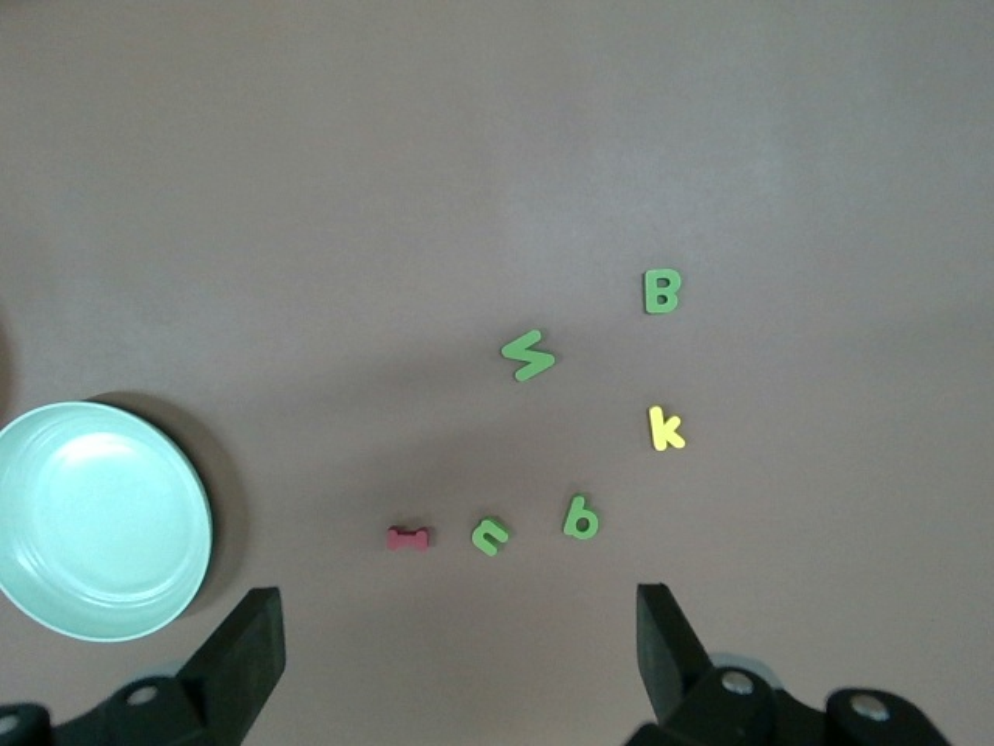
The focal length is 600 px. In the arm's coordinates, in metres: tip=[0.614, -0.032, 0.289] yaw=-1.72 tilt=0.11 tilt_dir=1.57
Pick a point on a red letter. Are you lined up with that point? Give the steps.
Red letter: at (409, 540)
Where the gripper would land: (523, 403)
Gap right in the picture ≈ -0.090 m
Gap up in the picture ≈ -0.108 m
Picture right, in the arm's axes = (cos(yaw), sin(yaw)) = (cos(-1.72), sin(-1.72)) = (-0.149, -0.989)
Picture up, in the arm's axes = (-sin(yaw), cos(yaw)) = (0.989, -0.149)
Move = gap right · picture right + gap up · picture up = -0.090 · (-0.149, -0.989) + (-0.108) · (0.989, -0.149) = (-0.093, 0.105) m
Target = tip + move = (0.614, -0.032) + (-0.093, 0.105) = (0.521, 0.073) m
Length of the move = √((-0.093)² + 0.105²) = 0.140 m
Lined up (within 0.02 m)? 0.140 ≥ 0.02, so no
